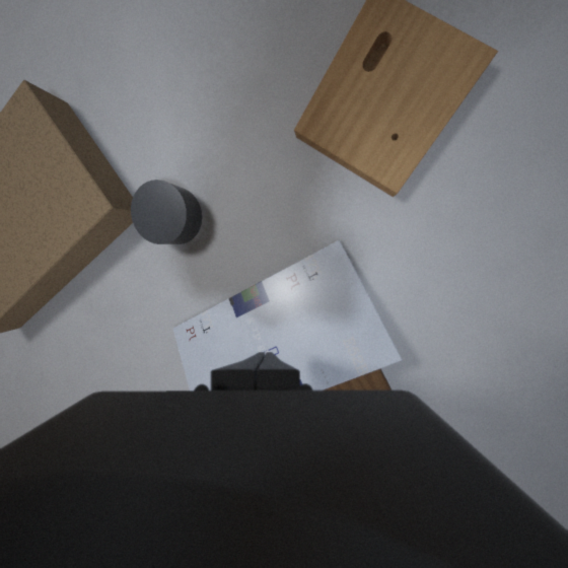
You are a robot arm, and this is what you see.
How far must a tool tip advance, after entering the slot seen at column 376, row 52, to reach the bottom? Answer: 0.9 centimeters.
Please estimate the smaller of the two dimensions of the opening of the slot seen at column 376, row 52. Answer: 0.9 centimeters.
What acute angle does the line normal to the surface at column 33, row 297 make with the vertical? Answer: 90 degrees.
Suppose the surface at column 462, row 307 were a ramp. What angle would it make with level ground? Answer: 0 degrees.
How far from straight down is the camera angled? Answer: 14 degrees.
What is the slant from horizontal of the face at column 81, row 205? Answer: 0 degrees.
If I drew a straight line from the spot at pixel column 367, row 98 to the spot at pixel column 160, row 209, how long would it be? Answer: 15.5 centimeters.
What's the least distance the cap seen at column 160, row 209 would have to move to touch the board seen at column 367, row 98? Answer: 8.8 centimeters.
